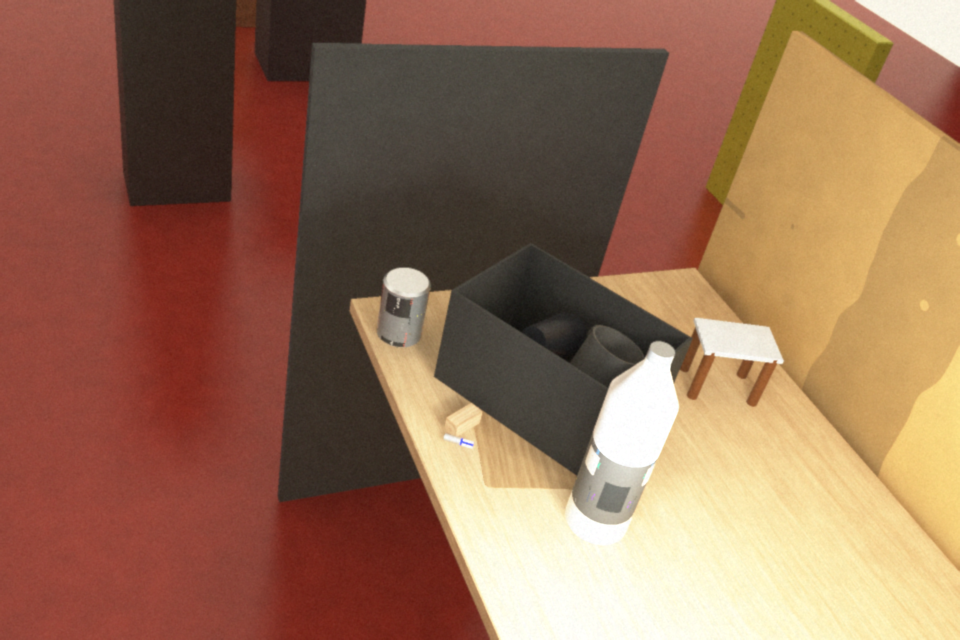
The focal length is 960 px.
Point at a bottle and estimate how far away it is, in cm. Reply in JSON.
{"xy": [623, 448], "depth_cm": 118.2}
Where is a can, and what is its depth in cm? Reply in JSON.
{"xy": [403, 307], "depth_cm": 147.7}
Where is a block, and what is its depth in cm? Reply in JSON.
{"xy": [463, 420], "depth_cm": 139.4}
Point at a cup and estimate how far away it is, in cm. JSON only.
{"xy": [558, 333], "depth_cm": 141.3}
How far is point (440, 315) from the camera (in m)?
1.62
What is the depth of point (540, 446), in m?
1.40
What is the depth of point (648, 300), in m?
1.76
